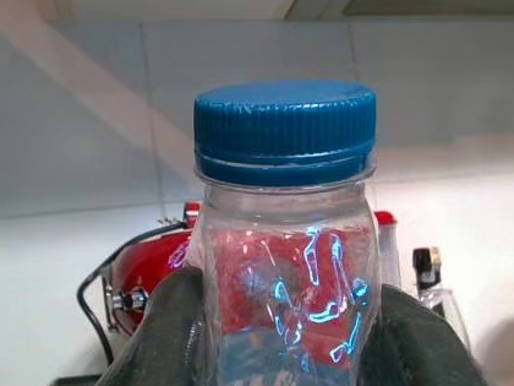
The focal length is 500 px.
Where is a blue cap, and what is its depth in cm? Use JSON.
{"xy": [285, 130], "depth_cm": 6.7}
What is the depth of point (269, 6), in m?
0.60
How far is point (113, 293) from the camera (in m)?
0.41
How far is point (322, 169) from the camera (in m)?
0.07
